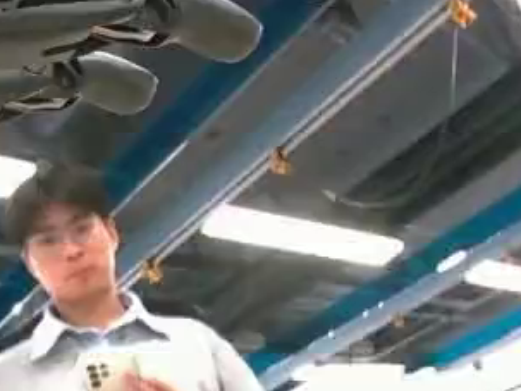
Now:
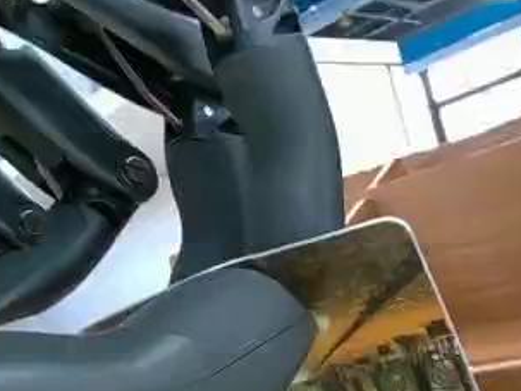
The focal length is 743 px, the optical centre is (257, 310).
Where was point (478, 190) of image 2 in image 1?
out of view
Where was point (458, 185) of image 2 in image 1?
out of view
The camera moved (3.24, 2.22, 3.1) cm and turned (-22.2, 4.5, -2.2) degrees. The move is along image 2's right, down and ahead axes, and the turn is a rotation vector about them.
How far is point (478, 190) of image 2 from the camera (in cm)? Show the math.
In image 1: out of view, so can't triangulate
Depth ~ 21.3 cm
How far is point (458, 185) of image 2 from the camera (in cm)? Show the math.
In image 1: out of view, so can't triangulate
Depth ~ 21.6 cm
